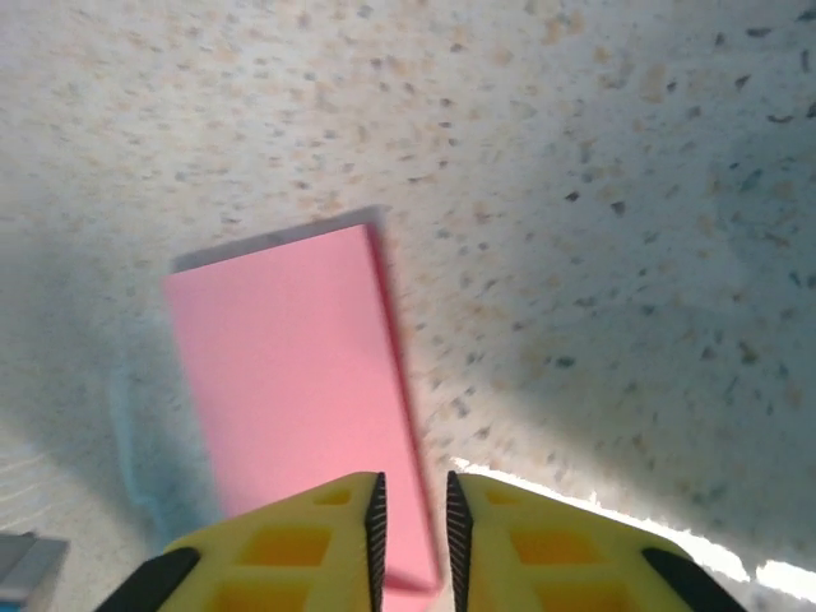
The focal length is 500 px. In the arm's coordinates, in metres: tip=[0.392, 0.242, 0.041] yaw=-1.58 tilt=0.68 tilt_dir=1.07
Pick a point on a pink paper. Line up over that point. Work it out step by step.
Pink paper: at (282, 325)
Where the gripper would land: (483, 446)
Gap right in the image ≈ -0.067 m
Gap up in the image ≈ 0.021 m
Image right, in the arm's axes = (cos(yaw), sin(yaw)) = (cos(-1.58), sin(-1.58)) = (-0.009, -1.000)
Image up, in the arm's axes = (-sin(yaw), cos(yaw)) = (1.000, -0.009)
Move = gap right * image right + gap up * image up = -0.067 * (-0.009, -1.000) + 0.021 * (1.000, -0.009) = (0.022, 0.067) m
New position = tip + move = (0.392, 0.242) + (0.022, 0.067) = (0.414, 0.309) m
Distance to move = sqrt(0.022^2 + 0.067^2) = 0.071 m
Already lined up (within 0.02 m)? 0.071 >= 0.02, so no
